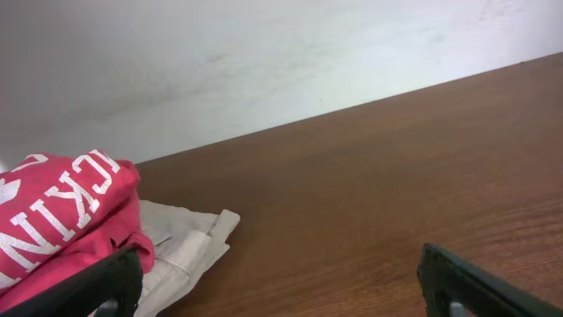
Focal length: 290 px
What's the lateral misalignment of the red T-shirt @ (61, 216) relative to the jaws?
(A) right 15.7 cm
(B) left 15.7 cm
B
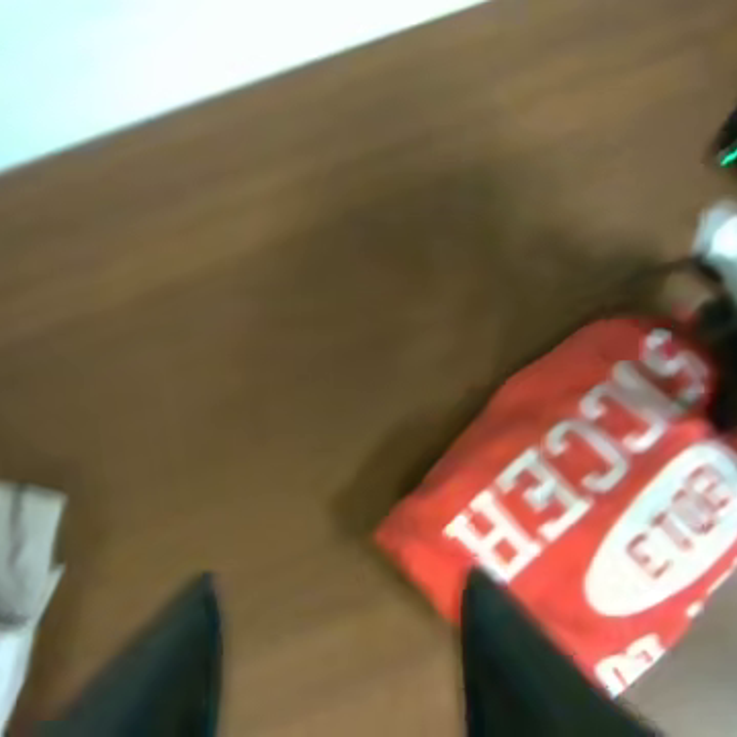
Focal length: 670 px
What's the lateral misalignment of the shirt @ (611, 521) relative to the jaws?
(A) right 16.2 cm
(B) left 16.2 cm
A
